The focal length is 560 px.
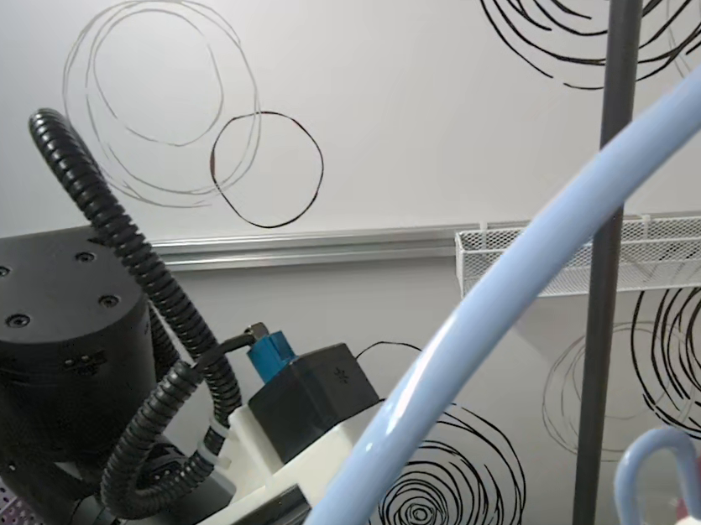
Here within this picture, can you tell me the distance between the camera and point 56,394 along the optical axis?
0.702ft

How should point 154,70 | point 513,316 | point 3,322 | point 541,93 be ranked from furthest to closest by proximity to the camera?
point 154,70 → point 541,93 → point 3,322 → point 513,316

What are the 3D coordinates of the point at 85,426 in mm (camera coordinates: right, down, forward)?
(-97, 59, 224)

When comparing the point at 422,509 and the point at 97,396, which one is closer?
the point at 97,396

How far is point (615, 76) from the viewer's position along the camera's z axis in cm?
29.2

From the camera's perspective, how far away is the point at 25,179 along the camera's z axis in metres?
0.706

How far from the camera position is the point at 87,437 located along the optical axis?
0.227m

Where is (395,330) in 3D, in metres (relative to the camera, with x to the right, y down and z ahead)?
(0.060, 0.081, 0.697)

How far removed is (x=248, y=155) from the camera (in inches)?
26.37

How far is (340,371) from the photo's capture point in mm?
190

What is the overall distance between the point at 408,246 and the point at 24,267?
463 mm

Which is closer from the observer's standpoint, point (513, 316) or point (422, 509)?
point (513, 316)

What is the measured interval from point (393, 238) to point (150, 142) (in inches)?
10.93

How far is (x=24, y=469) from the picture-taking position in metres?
0.245

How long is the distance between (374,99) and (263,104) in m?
0.118

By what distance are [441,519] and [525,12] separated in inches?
23.58

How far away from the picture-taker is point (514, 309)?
0.269ft

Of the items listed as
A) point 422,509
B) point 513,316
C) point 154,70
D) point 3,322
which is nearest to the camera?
point 513,316

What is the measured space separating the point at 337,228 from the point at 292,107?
0.127m

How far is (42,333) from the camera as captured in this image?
204mm

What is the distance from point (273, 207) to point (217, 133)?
0.296 ft

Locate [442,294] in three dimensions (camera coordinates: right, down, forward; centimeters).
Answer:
(11.6, 3.9, 68.1)

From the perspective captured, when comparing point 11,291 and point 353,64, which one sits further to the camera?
point 353,64
